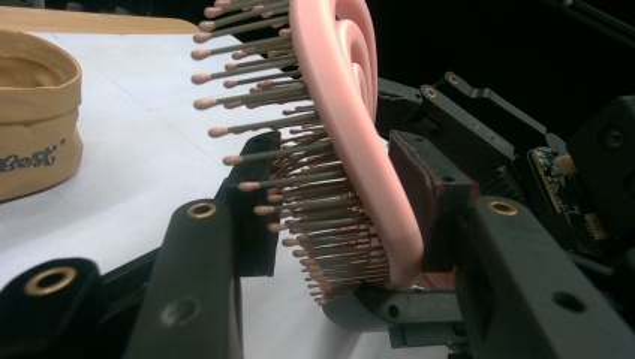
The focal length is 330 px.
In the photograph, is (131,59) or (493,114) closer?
(493,114)

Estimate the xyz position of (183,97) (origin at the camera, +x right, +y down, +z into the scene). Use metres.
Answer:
(-0.151, -0.093, 0.364)

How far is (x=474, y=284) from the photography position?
6.2cm

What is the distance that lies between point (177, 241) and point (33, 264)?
0.586ft

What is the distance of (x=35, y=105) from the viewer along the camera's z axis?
0.170m

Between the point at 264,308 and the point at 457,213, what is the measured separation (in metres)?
0.179

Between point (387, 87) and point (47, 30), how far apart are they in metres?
0.433

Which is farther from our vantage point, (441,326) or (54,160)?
(54,160)

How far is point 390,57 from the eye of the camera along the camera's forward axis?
1104 millimetres

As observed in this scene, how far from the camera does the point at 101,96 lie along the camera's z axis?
305 millimetres

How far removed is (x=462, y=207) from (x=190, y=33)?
21.57 inches

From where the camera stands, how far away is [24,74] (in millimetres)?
205

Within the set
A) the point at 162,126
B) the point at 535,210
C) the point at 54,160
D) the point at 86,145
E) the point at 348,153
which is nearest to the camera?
the point at 348,153

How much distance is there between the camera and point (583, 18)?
85.2cm

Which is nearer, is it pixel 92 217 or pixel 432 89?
pixel 432 89

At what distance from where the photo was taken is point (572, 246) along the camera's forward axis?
0.119 meters

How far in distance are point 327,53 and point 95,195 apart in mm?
230

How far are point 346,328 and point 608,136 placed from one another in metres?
0.122

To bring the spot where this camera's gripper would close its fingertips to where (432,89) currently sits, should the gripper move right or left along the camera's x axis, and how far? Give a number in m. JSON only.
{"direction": "right", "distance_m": 0.044}

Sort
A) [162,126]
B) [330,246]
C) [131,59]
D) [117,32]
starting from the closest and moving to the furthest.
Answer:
[330,246] → [162,126] → [131,59] → [117,32]

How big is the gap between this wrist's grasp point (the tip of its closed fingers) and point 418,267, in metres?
0.047

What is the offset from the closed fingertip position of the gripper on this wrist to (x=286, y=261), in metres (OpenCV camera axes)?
(-0.029, 0.068, 0.147)

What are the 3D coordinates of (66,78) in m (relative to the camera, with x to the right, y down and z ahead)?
(-0.157, -0.063, 0.201)

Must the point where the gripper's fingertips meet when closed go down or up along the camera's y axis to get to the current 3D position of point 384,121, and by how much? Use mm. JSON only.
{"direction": "up", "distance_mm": 21}

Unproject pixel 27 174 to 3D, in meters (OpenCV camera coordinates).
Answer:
(-0.169, -0.003, 0.188)

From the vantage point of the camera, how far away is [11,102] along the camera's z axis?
0.527 ft

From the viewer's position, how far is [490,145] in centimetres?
13.3
